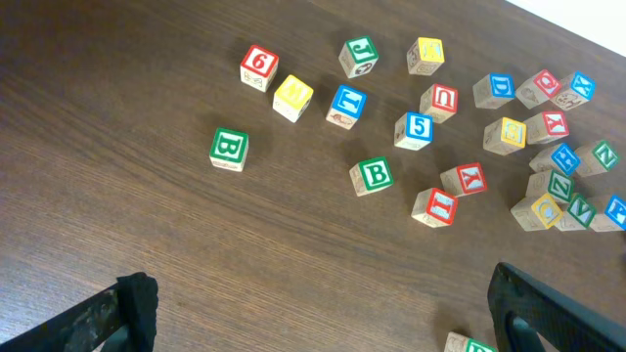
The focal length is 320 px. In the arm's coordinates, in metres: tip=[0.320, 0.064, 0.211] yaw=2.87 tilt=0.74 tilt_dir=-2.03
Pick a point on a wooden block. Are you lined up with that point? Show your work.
Wooden block: at (359, 54)
Where the gripper would land, going straight down: (273, 272)
Offset right in the picture ≈ 0.082 m
Offset up in the picture ≈ 0.230 m
Picture right, in the arm's axes = (cos(yaw), sin(yaw)) = (cos(2.87), sin(2.87)) = (-0.963, 0.268)
Picture up, in the arm's axes = (-sin(yaw), cos(yaw)) = (-0.268, -0.963)
Move = offset right * picture right + offset up * picture up = 0.082 * (-0.963, 0.268) + 0.230 * (-0.268, -0.963) = (-0.141, -0.200) m
New position = tip + move = (0.320, 0.064) + (-0.141, -0.200) = (0.179, -0.136) m
Length of the move = sqrt((-0.141)^2 + (-0.200)^2) = 0.245 m
Lined up (within 0.02 m)? 0.245 >= 0.02, so no
